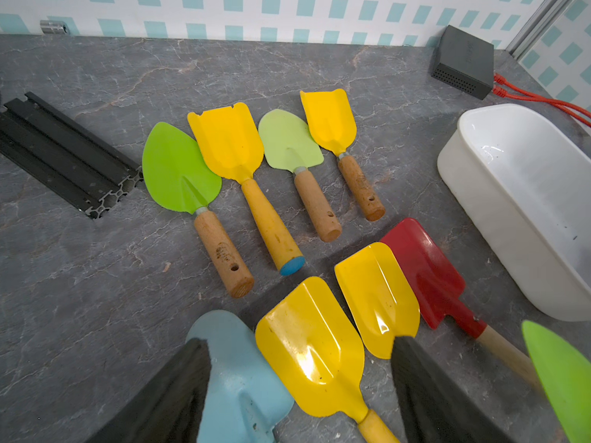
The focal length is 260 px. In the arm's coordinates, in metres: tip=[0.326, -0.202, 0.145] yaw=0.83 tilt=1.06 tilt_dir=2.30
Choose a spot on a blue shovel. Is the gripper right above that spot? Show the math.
Blue shovel: pixel (248, 398)
Spot straight below the gripper: (268, 370)
Error right in the picture ≈ -0.014 m
Error up in the picture ≈ -0.017 m
Picture right, in the arm's axes = (cos(yaw), sin(yaw)) = (cos(0.83), sin(0.83)) = (0.675, 0.738)
Picture up, in the arm's axes = (-sin(yaw), cos(yaw)) = (-0.738, 0.675)
Move = error right × picture right + error up × picture up = -0.014 × (0.675, 0.738) + (-0.017) × (-0.738, 0.675) = (0.003, -0.022) m
Target = tip + move = (0.326, -0.202) + (0.003, -0.022) = (0.329, -0.224) m
Distance to move = √(0.003² + (-0.022)²) = 0.022 m
Lined up (within 0.02 m)? 0.022 ≥ 0.02, so no
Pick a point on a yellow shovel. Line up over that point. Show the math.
Yellow shovel: pixel (310, 345)
Spot straight below the gripper: (268, 370)
Error right in the picture ≈ 0.033 m
Error up in the picture ≈ 0.017 m
Picture right, in the arm's axes = (cos(yaw), sin(yaw)) = (cos(0.83), sin(0.83)) = (0.675, 0.738)
Picture up, in the arm's axes = (-sin(yaw), cos(yaw)) = (-0.738, 0.675)
Move = error right × picture right + error up × picture up = 0.033 × (0.675, 0.738) + 0.017 × (-0.738, 0.675) = (0.010, 0.036) m
Target = tip + move = (0.326, -0.202) + (0.010, 0.036) = (0.336, -0.166) m
Distance to move = √(0.010² + 0.036²) = 0.037 m
Lined up before the move (within 0.02 m)? 0.037 ≥ 0.02, so no
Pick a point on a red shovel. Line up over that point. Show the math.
Red shovel: pixel (436, 282)
Spot straight below the gripper: (268, 370)
Error right in the picture ≈ 0.168 m
Error up in the picture ≈ 0.072 m
Picture right, in the arm's axes = (cos(yaw), sin(yaw)) = (cos(0.83), sin(0.83)) = (0.675, 0.738)
Picture up, in the arm's axes = (-sin(yaw), cos(yaw)) = (-0.738, 0.675)
Move = error right × picture right + error up × picture up = 0.168 × (0.675, 0.738) + 0.072 × (-0.738, 0.675) = (0.060, 0.173) m
Target = tip + move = (0.326, -0.202) + (0.060, 0.173) = (0.386, -0.029) m
Distance to move = √(0.060² + 0.173²) = 0.183 m
Lined up before the move (within 0.02 m)? 0.183 ≥ 0.02, so no
